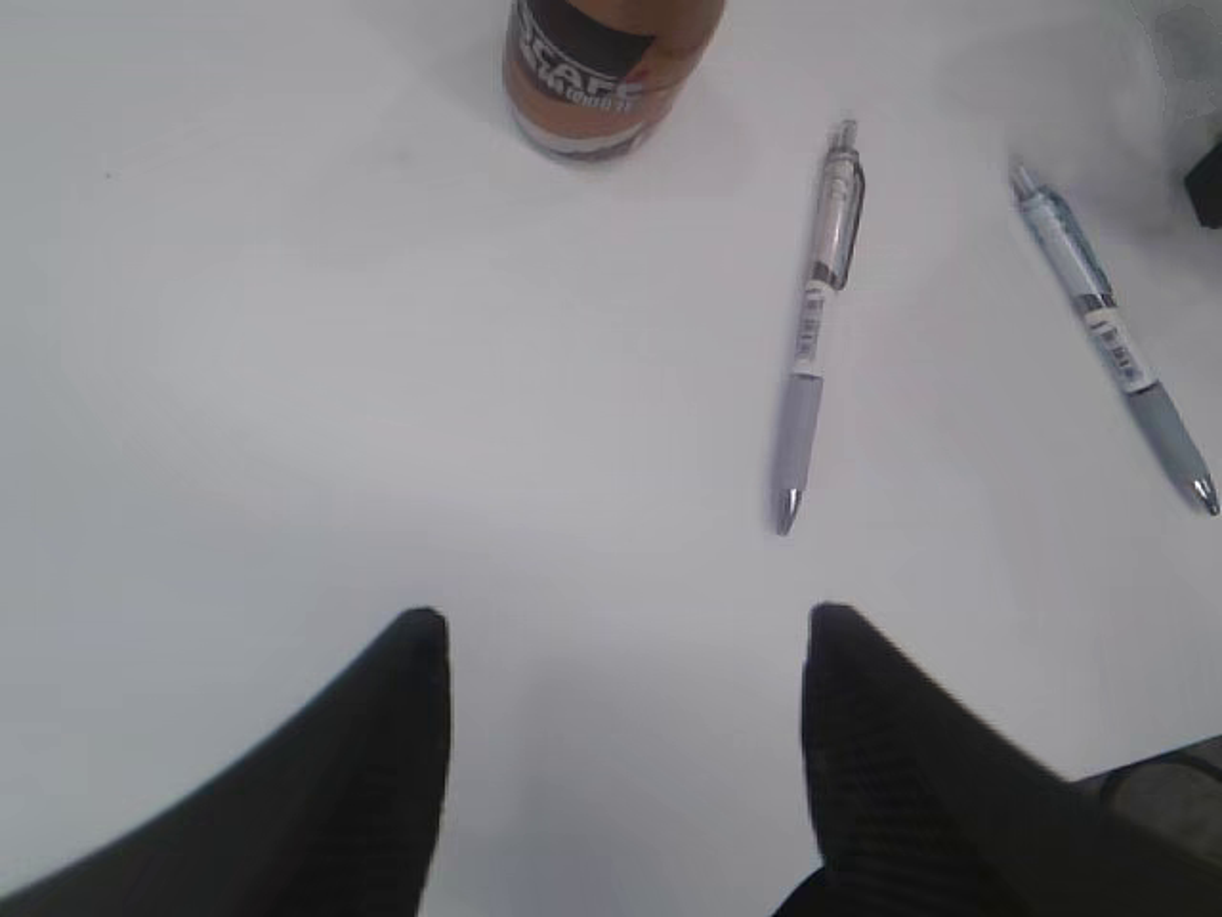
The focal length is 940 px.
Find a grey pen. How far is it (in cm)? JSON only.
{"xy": [1051, 218], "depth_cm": 33.4}
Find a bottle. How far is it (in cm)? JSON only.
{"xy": [596, 67], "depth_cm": 23.9}
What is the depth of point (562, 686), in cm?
29.0
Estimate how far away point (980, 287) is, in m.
0.331
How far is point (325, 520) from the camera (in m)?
0.280
